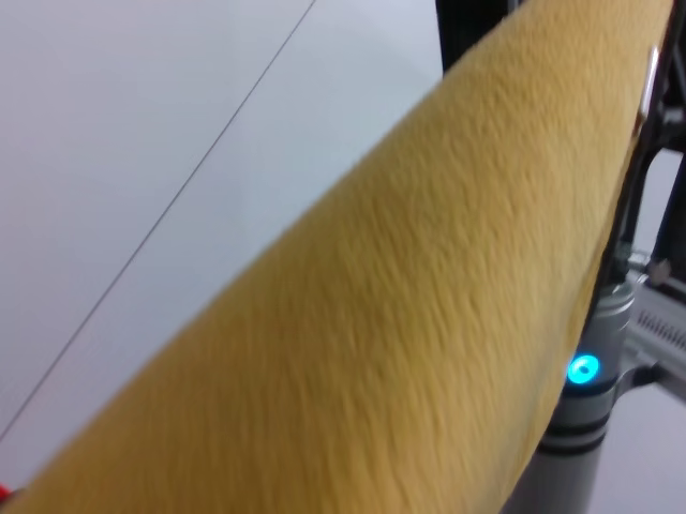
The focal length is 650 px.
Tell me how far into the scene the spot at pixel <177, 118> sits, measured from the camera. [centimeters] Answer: About 55.8 centimeters from the camera.
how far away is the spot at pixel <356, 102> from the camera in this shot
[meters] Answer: That's 0.838 meters.
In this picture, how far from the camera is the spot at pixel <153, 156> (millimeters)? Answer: The spot at pixel <153, 156> sits about 548 millimeters away.
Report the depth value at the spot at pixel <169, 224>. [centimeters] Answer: 59.0 centimeters or so.
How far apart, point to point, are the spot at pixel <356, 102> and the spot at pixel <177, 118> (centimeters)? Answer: That's roughly 33.3 centimeters.
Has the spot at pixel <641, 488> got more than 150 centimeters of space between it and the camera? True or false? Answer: false
